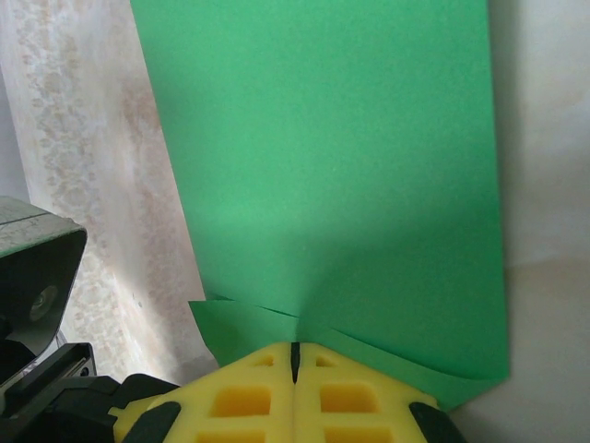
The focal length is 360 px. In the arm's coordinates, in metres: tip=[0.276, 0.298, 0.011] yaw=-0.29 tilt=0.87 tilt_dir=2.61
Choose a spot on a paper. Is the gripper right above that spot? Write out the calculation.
Paper: at (332, 166)
Going straight down, the gripper lands at: (308, 356)
Offset right in the image: about 0.007 m
Offset up in the image: about 0.051 m
Image right, in the arm's axes = (cos(yaw), sin(yaw)) = (cos(-0.29), sin(-0.29)) = (0.958, -0.286)
Image up, in the arm's axes = (-sin(yaw), cos(yaw)) = (0.286, 0.958)
Move = offset right * image right + offset up * image up = 0.007 * (0.958, -0.286) + 0.051 * (0.286, 0.958) = (0.021, 0.047) m
Target = tip + move = (0.276, 0.298) + (0.021, 0.047) = (0.297, 0.345) m
Distance to move = sqrt(0.021^2 + 0.047^2) = 0.051 m
Lined up (within 0.02 m)? 0.051 >= 0.02, so no
